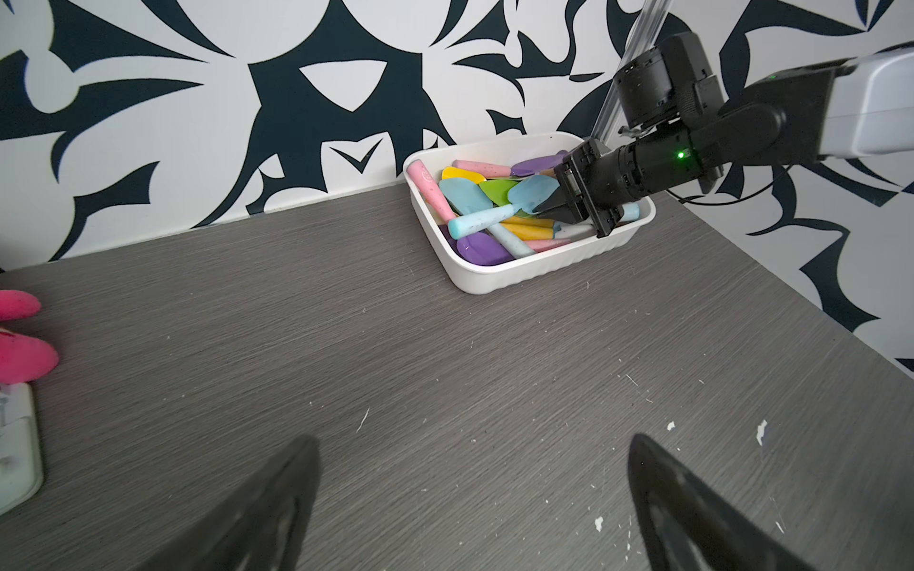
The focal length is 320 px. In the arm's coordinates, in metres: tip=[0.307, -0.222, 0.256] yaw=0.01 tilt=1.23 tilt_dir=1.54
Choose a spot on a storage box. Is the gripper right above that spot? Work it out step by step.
Storage box: at (474, 278)
Spot straight below the gripper: (430, 546)
Offset right in the picture ~ 0.033 m
Offset up in the picture ~ 0.237 m
Picture right, in the arm's axes = (cos(yaw), sin(yaw)) = (cos(0.01), sin(0.01)) = (1.000, 0.010)
Picture up, in the arm's axes = (-sin(yaw), cos(yaw)) = (-0.010, 1.000)
Move = offset right * picture right + offset up * picture up = 0.033 * (1.000, 0.010) + 0.237 * (-0.010, 1.000) = (0.031, 0.237) m
Goal = tip + move = (0.307, -0.222) + (0.031, 0.237) = (0.338, 0.015) m
Distance to move = sqrt(0.031**2 + 0.237**2) = 0.239 m
Lined up (within 0.02 m)? 0.239 >= 0.02, so no
